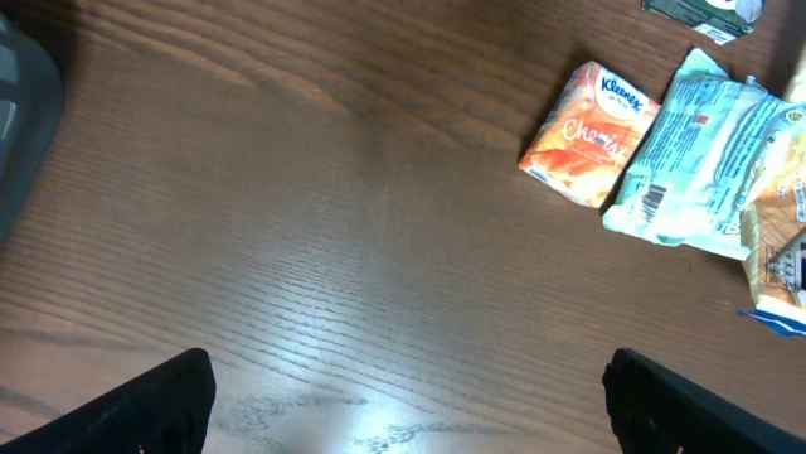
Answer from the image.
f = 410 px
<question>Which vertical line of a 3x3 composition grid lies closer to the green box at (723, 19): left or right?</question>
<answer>Right</answer>
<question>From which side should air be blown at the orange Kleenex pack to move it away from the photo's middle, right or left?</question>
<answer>Left</answer>
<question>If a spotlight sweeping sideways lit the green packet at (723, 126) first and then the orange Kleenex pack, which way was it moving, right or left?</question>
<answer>Left</answer>
